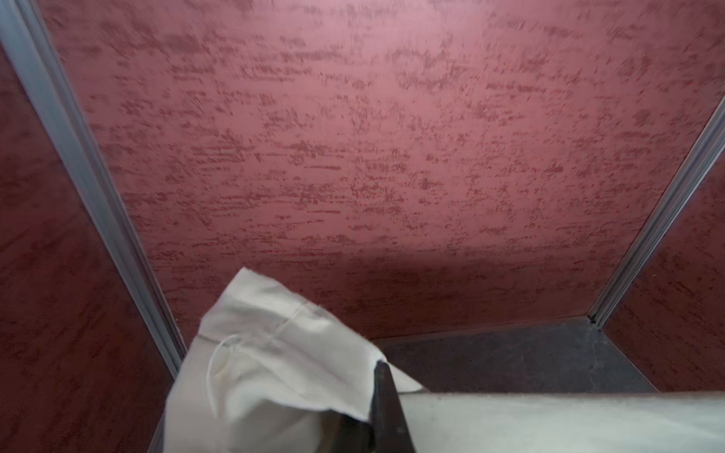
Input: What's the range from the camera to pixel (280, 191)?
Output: About 517 mm from the camera.
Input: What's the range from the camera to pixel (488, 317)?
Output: About 808 mm from the camera.
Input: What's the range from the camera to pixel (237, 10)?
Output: About 372 mm from the camera.
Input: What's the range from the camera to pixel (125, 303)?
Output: About 540 mm from the camera.
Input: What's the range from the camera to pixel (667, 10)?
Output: About 434 mm from the camera.
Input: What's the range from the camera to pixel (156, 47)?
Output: About 385 mm from the camera.
